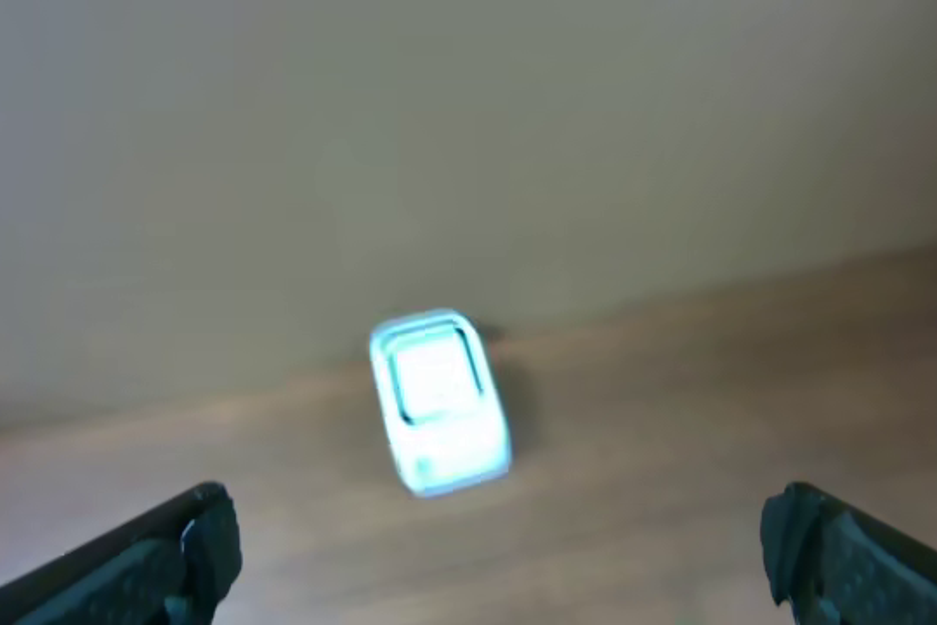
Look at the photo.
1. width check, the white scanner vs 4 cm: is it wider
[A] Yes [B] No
A
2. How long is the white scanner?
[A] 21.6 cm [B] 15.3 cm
B
